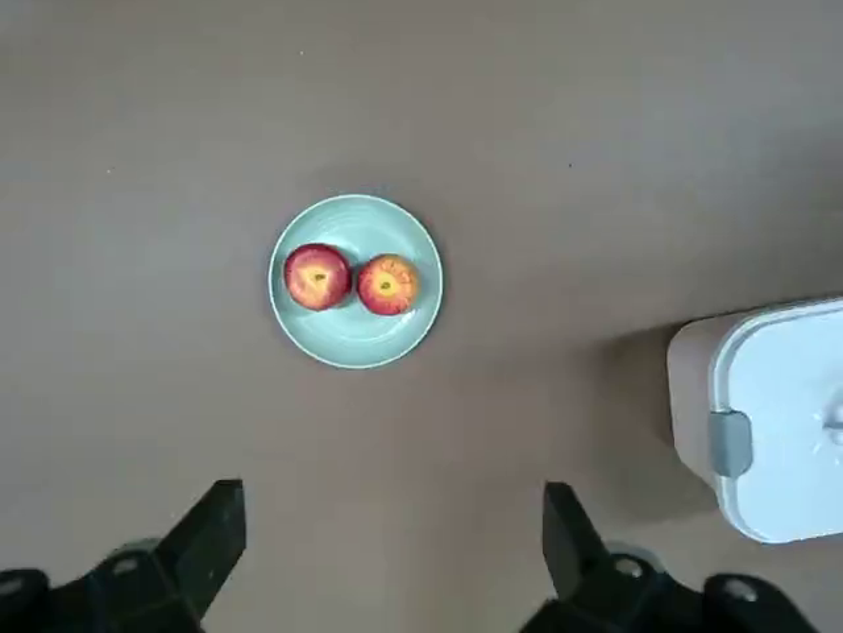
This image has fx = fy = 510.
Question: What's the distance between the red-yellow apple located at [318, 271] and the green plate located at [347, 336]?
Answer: ~10.3 centimeters

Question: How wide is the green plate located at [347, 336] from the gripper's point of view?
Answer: ~20.1 centimeters

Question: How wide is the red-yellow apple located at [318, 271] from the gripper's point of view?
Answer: ~6.8 centimeters

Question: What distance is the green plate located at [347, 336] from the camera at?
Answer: ~60.7 centimeters

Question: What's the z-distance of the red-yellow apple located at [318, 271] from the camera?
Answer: ~53.5 centimeters

